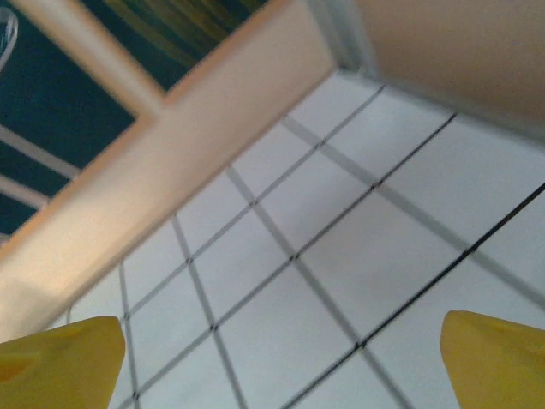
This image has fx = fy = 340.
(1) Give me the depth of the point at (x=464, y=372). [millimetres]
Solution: 82 mm
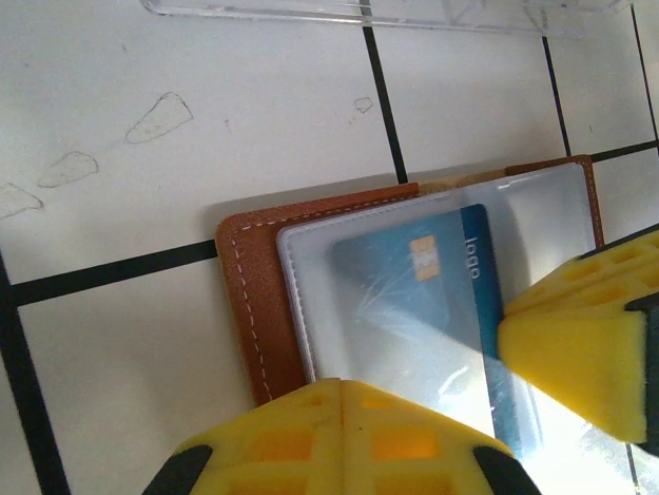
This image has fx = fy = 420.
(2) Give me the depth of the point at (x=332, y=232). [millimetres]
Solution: 98 mm
